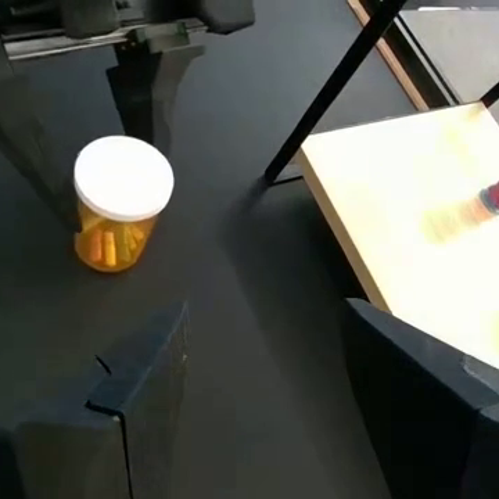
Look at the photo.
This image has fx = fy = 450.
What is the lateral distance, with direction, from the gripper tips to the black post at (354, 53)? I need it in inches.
right by 1.9 inches
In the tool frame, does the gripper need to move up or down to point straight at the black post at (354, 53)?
up
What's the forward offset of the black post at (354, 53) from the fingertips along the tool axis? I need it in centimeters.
14.8 centimeters
